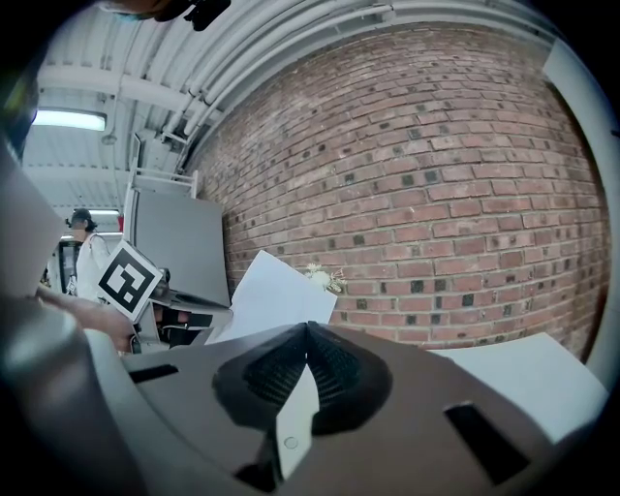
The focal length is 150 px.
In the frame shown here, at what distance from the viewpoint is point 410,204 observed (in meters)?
0.403

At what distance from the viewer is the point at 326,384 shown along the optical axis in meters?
0.079

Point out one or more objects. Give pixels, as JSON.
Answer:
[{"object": "sheet", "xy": [271, 291]}]

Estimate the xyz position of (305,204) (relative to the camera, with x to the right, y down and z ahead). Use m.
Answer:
(-0.016, -0.192, 0.598)

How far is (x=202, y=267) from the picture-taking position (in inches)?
27.96

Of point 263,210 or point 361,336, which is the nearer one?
point 361,336

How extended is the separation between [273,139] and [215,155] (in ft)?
2.550

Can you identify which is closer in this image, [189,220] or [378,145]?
[378,145]

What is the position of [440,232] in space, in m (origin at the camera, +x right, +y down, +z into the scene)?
(0.404, -0.054, 0.361)

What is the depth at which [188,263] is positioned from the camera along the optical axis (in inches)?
25.17

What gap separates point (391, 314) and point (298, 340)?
1.576 ft

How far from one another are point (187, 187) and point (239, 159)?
757mm

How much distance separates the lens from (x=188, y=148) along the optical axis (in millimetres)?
1227

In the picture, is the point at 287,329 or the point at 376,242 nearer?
the point at 287,329

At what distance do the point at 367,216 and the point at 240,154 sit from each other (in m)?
0.923

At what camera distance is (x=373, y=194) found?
0.461 metres

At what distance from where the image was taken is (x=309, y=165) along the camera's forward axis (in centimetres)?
57.8

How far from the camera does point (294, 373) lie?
9.0 centimetres
